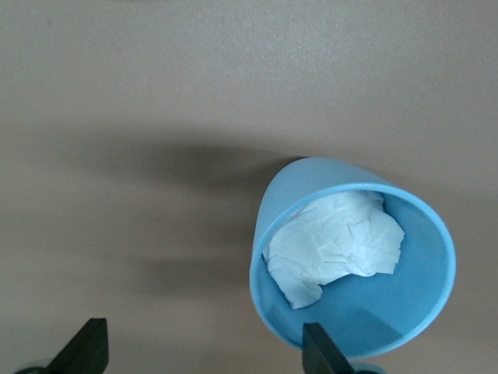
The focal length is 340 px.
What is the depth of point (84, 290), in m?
0.259
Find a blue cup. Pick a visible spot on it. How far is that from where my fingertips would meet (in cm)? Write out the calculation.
Where the fingertips would meet: at (206, 325), depth ≈ 16.4 cm
Blue cup: at (374, 314), depth ≈ 15.9 cm
Ahead = object depth − fingertip depth = 15.9 − 16.4 = -0.5 cm
Right of the fingertips ≈ 8.0 cm
Down from the fingertips ≈ -0.7 cm
Straight-line distance = √(ahead² + right² + down²) = √((-0.5)² + 8.0² + (-0.7)²) = 8.0 cm
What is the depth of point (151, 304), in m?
0.260
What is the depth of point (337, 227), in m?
0.173
